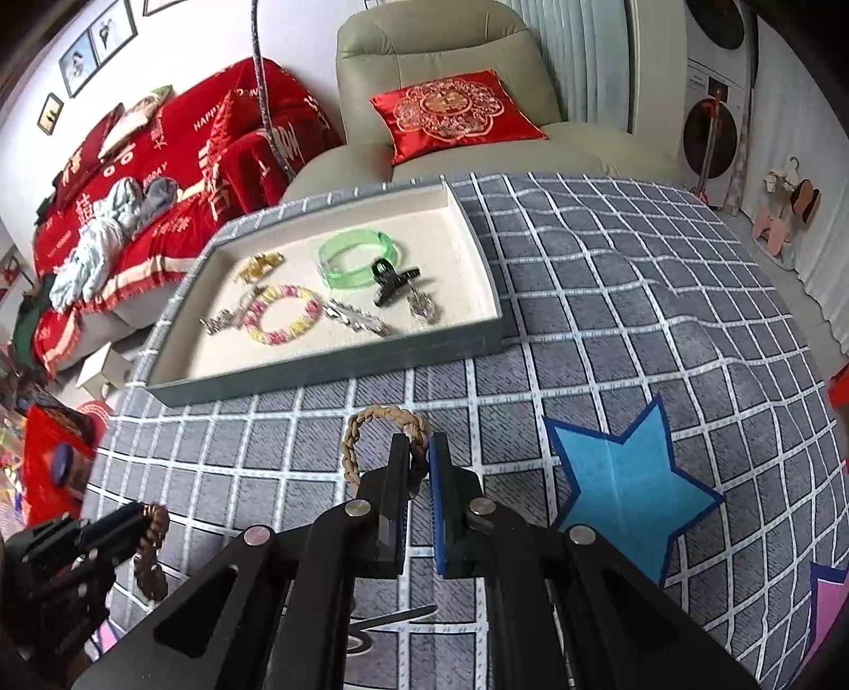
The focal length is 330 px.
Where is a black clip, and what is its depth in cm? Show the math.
Location: (392, 279)
Edge pixels: (375, 260), (399, 289)
Size in the image = √((399 − 375)² + (289 − 260)²) = 38 px
Real size ≈ 3.0 cm
Depth = focal length × real size / size in the image = 330 × 3.0 / 38 = 26.1 cm
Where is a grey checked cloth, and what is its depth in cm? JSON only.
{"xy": [609, 296], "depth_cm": 22.1}
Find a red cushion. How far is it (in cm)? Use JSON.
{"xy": [451, 111], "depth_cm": 67.4}
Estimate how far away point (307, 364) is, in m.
0.20
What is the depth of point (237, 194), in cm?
70.8
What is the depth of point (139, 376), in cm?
26.7
